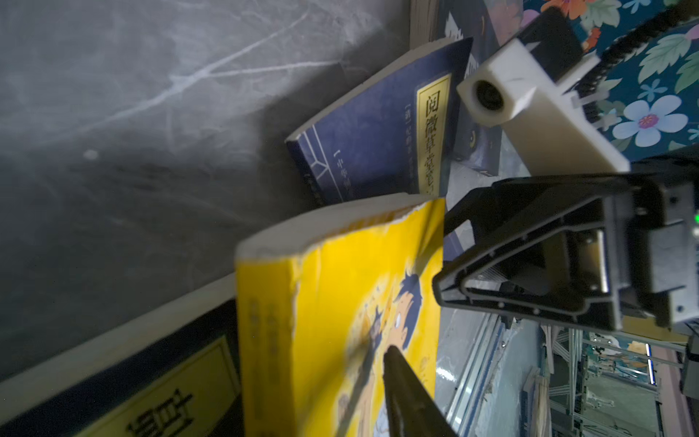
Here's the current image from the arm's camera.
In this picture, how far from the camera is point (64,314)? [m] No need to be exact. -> Approximately 0.07 metres.
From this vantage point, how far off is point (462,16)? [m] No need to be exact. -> About 0.22 metres.
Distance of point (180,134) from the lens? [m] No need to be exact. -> Somewhere near 0.09 metres.
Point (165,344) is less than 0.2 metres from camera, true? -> yes
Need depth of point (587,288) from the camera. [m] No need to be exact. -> Close to 0.11 metres.
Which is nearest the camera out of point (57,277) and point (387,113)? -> It's point (57,277).
